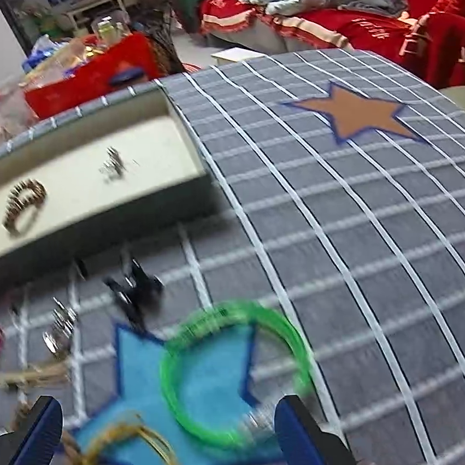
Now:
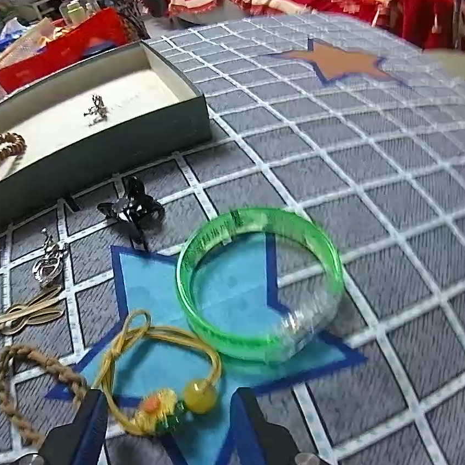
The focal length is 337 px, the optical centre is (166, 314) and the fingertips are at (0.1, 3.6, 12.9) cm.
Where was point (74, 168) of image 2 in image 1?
[85, 236]
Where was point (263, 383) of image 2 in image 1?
[224, 464]
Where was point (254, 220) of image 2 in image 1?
[240, 314]
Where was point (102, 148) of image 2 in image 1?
[111, 222]
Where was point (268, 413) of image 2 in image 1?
out of view
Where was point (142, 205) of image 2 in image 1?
[142, 286]
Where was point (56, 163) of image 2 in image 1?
[68, 232]
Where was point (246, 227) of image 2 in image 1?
[232, 318]
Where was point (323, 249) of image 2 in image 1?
[297, 348]
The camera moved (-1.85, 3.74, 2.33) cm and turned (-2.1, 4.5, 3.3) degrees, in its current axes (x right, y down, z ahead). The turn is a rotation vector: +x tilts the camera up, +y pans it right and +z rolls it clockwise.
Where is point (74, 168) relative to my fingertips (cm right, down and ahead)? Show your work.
In image 1: (85, 236)
Lens distortion: too large to triangulate
Estimated depth ≈ 20.4 cm
Right of the camera ≈ -6.2 cm
Down from the camera ≈ -9.8 cm
Offset = (right, down, depth) − fingertips = (-6.2, -9.8, 20.4) − (0.1, 3.6, 12.9) = (-6.3, -13.4, 7.5) cm
Is that point where the fingertips would close? no
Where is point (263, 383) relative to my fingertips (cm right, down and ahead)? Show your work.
In image 1: (224, 464)
Lens distortion: too large to triangulate
Estimated depth ≈ 12.9 cm
Right of the camera ≈ 3.8 cm
Down from the camera ≈ 2.8 cm
Offset = (right, down, depth) − fingertips = (3.8, 2.8, 12.9) − (0.1, 3.6, 12.9) = (3.7, -0.8, 0.0) cm
Is that point where the fingertips would close? maybe
